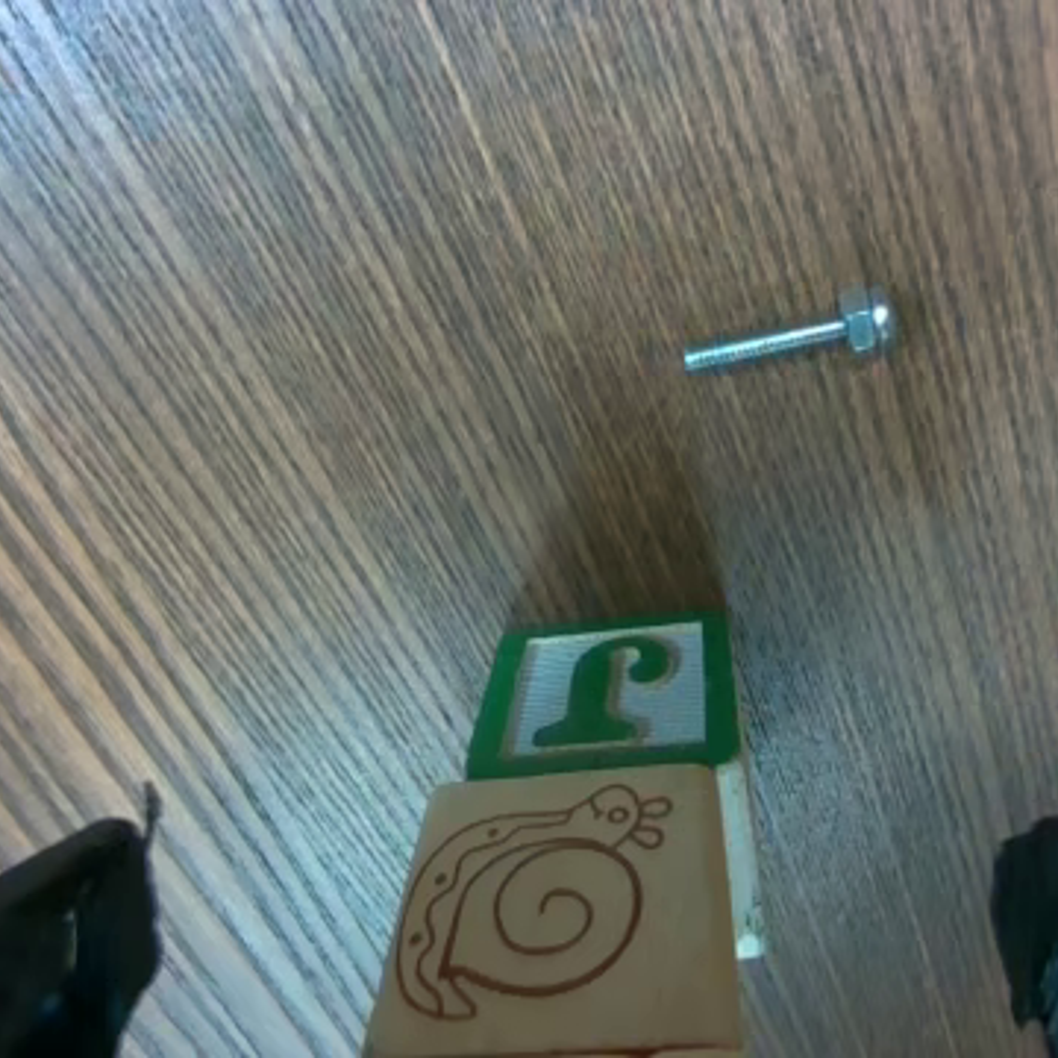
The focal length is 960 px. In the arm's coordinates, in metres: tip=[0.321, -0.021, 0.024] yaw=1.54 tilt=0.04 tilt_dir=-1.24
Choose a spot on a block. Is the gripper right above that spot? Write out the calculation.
Block: pixel (562, 953)
Spot straight below the gripper: (596, 658)
Offset right in the image ≈ 0.000 m
Offset up in the image ≈ 0.007 m, ignoring height (the point only appears below the landing spot because of the viewpoint)
Image right, in the arm's axes = (cos(yaw), sin(yaw)) = (cos(1.54), sin(1.54)) = (0.031, 1.000)
Image up, in the arm's axes = (-sin(yaw), cos(yaw)) = (-1.000, 0.031)
Move = offset right × image right + offset up × image up = 0.000 × (0.031, 1.000) + 0.007 × (-1.000, 0.031) = (-0.007, 0.000) m
Goal = tip + move = (0.321, -0.021) + (-0.007, 0.000) = (0.314, -0.021) m
Length of the move = √((-0.007)² + 0.000²) = 0.007 m
Lined up (within 0.02 m)? 0.007 < 0.02, so yes
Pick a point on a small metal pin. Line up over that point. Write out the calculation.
Small metal pin: pixel (862, 327)
Spot straight below the gripper: (596, 658)
Offset right in the image ≈ 0.028 m
Offset up in the image ≈ 0.047 m
Image right, in the arm's axes = (cos(yaw), sin(yaw)) = (cos(1.54), sin(1.54)) = (0.031, 1.000)
Image up, in the arm's axes = (-sin(yaw), cos(yaw)) = (-1.000, 0.031)
Move = offset right × image right + offset up × image up = 0.028 × (0.031, 1.000) + 0.047 × (-1.000, 0.031) = (-0.046, 0.029) m
Goal = tip + move = (0.321, -0.021) + (-0.046, 0.029) = (0.275, 0.008) m
Length of the move = √((-0.046)² + 0.029²) = 0.054 m
Already lined up (within 0.02 m)? 0.054 ≥ 0.02, so no
